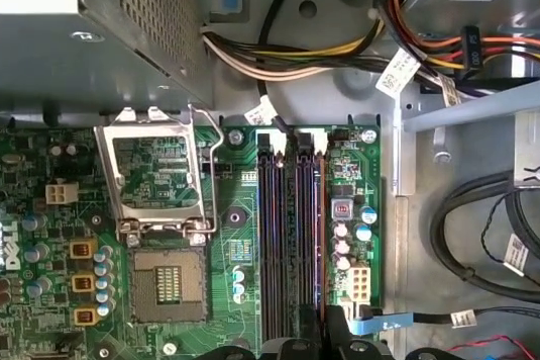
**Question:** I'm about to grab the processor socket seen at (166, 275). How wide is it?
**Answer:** About 0.039 m across.

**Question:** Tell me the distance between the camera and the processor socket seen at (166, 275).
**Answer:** I'd estimate 0.217 m.

